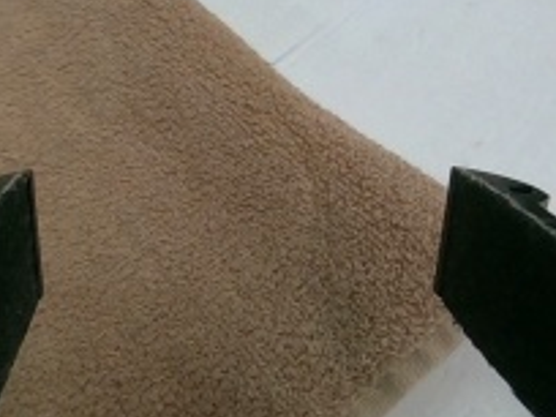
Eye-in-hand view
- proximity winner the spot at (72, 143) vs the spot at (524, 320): the spot at (524, 320)
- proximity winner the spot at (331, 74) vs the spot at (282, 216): the spot at (282, 216)
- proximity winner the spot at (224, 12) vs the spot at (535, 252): the spot at (535, 252)
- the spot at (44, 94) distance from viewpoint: 20.0 centimeters
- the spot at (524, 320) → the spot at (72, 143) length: 13.8 centimeters
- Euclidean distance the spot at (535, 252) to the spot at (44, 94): 17.0 centimeters
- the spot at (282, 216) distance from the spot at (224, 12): 10.9 centimeters
